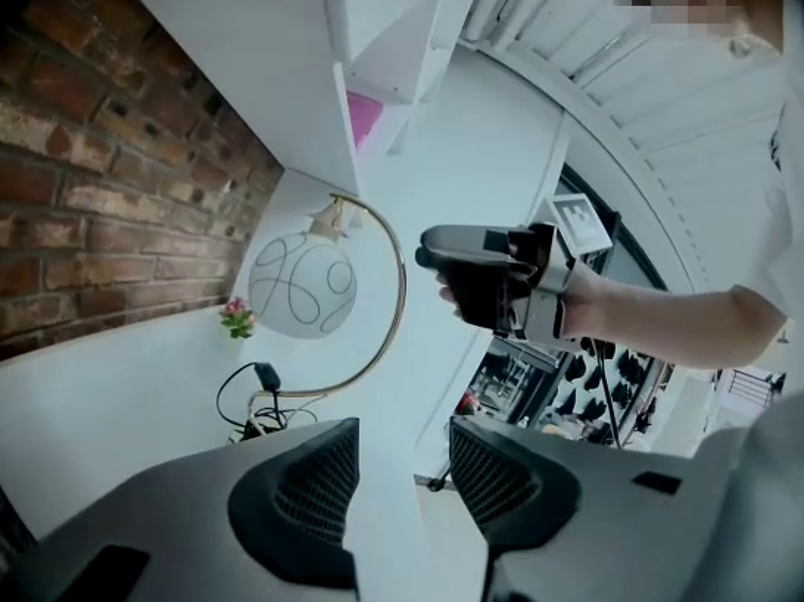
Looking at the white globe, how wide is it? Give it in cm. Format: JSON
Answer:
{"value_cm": 11.5}
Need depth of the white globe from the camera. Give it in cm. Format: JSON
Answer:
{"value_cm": 20.6}
